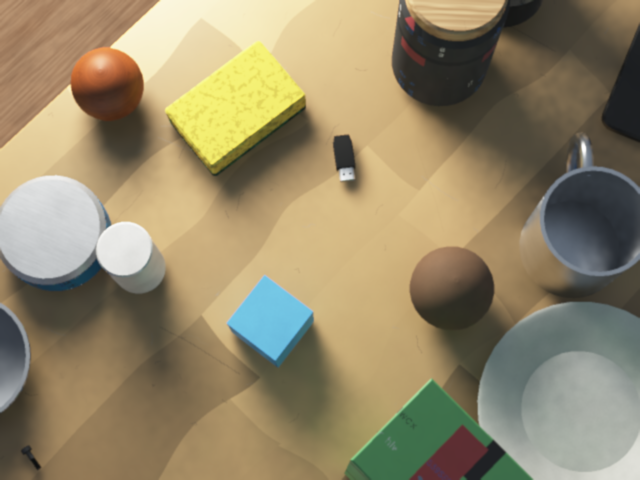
**Question:** Is it the ball at (107, 84) or the spot at (508, 463) that's closer to the camera? Tell me briefly.
**Answer:** The spot at (508, 463).

**Question:** How far away from the viewer does the spot at (4, 262) sit (centimeters)? Tell me briefly.
**Answer:** Its depth is about 82.7cm.

**Question:** how far away is the plug at (344, 157) from the camera in this shot
[centimeters] Tell me briefly.
**Answer:** Maybe 86.6cm.

**Question:** Work out how far the cylinder at (131, 257) is from the camera's viewpoint. [centimeters] Tell me briefly.
**Answer:** About 79.1cm.

**Question:** Give me the depth of the mug at (582, 227). [centimeters] Tell me briefly.
**Answer:** 85.7cm from the camera.

**Question:** Need depth of the spot at (430, 218) from the camera. [centimeters] Tell me briefly.
**Answer:** About 86.4cm.

**Question:** What is the true 3D distance from the mug at (582, 227) to the spot at (31, 187) (centimeters)? Tell me briefly.
**Answer:** Around 42.5cm, point to point.

